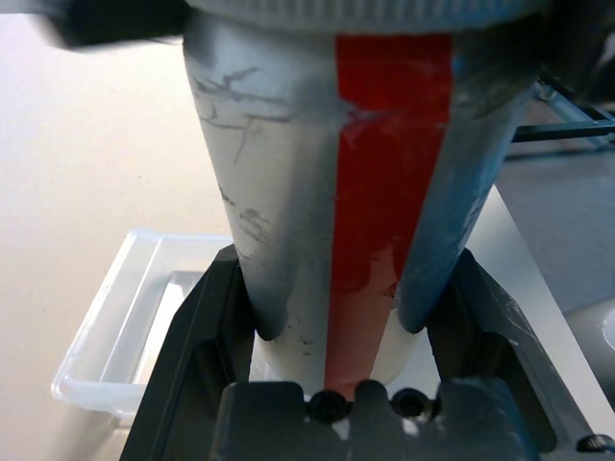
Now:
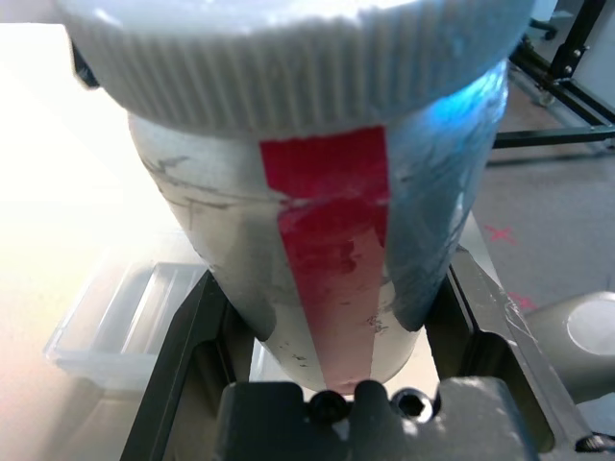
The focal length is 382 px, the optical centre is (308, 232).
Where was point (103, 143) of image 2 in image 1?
[104, 146]
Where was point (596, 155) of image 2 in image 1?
[598, 149]
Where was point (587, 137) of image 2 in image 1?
[589, 132]
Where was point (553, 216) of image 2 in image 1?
[557, 212]
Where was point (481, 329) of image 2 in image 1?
on the gripper
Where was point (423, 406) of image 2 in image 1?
on the gripper
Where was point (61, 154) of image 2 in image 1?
[59, 158]
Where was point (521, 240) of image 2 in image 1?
[526, 237]
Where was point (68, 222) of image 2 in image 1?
[71, 233]
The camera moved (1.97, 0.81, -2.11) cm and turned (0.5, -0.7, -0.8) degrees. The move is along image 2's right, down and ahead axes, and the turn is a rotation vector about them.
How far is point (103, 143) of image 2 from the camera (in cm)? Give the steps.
Same point in image 1: (104, 146)
Lens distortion: small
Without the rotation = (104, 146) rotated by (-0.5, 0.7, 0.8) degrees = (112, 147)
Shift in x = 112 - 103 = 9 px, too small to triangulate
Depth ≈ 37.2 cm
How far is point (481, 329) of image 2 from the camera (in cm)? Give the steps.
Same point in image 1: it moves with the camera, so can't triangulate
Depth ≈ 7.9 cm
